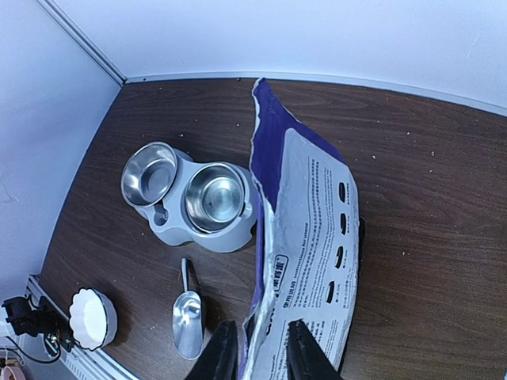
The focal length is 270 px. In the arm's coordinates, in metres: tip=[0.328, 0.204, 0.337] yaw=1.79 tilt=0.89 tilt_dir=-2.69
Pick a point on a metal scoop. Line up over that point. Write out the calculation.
Metal scoop: at (188, 306)
Spot straight below the gripper: (321, 310)
Offset right in the picture ≈ -0.207 m
Offset up in the picture ≈ 0.008 m
Picture right, in the arm's axes = (cos(yaw), sin(yaw)) = (cos(1.79), sin(1.79)) = (-0.217, 0.976)
Picture up, in the arm's axes = (-sin(yaw), cos(yaw)) = (-0.976, -0.217)
Move = offset right × picture right + offset up × picture up = -0.207 × (-0.217, 0.976) + 0.008 × (-0.976, -0.217) = (0.037, -0.204) m
Target = tip + move = (0.328, 0.204) + (0.037, -0.204) = (0.365, 0.000) m
Length of the move = √(0.037² + (-0.204)²) = 0.207 m
Lined up already (within 0.02 m)? 0.207 ≥ 0.02, so no
